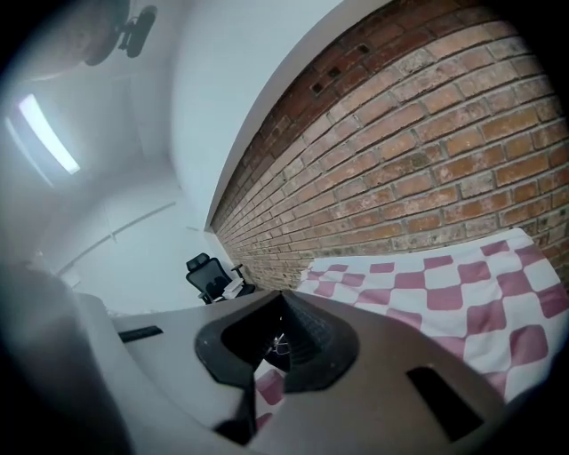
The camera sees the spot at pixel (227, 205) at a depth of 1.202 meters.
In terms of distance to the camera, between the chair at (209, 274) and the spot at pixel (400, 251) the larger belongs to the chair at (209, 274).
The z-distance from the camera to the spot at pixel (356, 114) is 0.294 meters.
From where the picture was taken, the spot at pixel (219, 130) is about 0.528 meters away.
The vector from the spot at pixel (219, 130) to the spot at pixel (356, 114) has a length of 0.591 meters.
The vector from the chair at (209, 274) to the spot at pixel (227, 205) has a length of 1.102 meters.
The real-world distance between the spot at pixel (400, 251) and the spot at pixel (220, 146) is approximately 0.901 meters.
